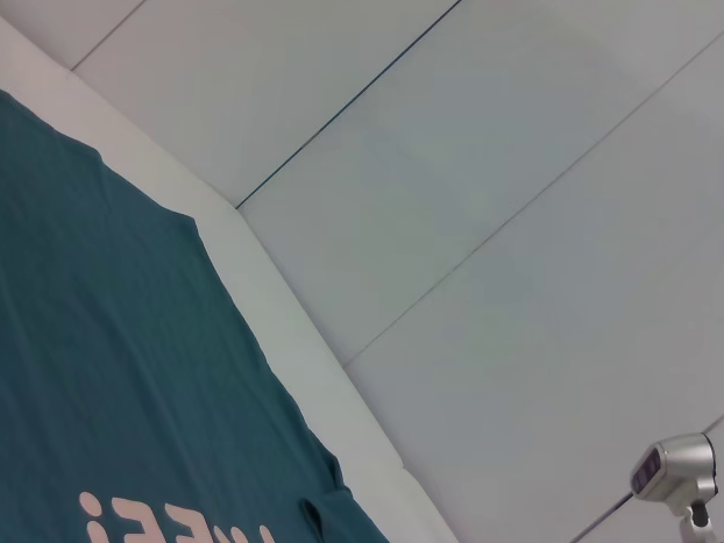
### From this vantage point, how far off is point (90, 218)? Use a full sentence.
The camera's distance to point (90, 218) comes out to 60.7cm.

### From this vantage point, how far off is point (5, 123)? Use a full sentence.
The camera's distance to point (5, 123) comes out to 59.7cm.

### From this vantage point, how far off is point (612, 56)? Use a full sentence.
The camera's distance to point (612, 56) comes out to 104.1cm.

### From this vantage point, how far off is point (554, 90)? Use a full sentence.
The camera's distance to point (554, 90) comes out to 106.6cm.

